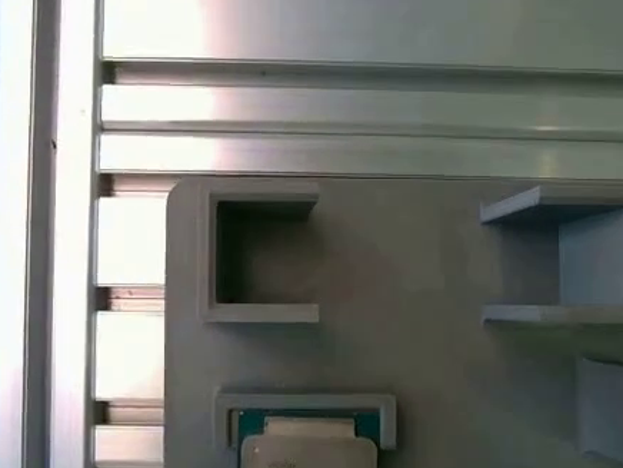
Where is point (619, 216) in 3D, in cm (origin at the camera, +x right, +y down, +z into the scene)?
(8.9, -0.5, 17.2)

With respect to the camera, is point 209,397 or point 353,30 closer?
point 209,397

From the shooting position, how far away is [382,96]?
20.9cm

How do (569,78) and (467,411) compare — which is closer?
(467,411)

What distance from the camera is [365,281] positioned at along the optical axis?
0.640ft

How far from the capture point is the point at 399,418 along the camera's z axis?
0.626 ft

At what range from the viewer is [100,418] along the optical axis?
189 mm

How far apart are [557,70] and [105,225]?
17.1 centimetres

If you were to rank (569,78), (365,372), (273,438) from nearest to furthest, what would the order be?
(273,438), (365,372), (569,78)

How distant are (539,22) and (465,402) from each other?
0.138 meters

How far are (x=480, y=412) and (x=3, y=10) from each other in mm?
217

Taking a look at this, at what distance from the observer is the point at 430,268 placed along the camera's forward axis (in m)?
0.198

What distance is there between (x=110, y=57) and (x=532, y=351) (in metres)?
0.179

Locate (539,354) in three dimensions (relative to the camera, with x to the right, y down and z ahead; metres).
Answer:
(0.078, 0.041, 0.198)

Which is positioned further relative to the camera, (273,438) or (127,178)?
(127,178)

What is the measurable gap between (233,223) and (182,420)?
68mm

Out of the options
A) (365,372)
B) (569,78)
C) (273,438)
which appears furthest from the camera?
(569,78)

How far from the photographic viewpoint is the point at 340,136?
206 mm

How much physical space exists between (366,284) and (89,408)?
4.15 inches

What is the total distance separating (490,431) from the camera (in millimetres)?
194

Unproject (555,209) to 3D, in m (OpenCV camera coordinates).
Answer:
(0.071, -0.007, 0.173)

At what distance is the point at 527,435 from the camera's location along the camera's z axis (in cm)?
19.5

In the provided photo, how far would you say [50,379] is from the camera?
187 millimetres
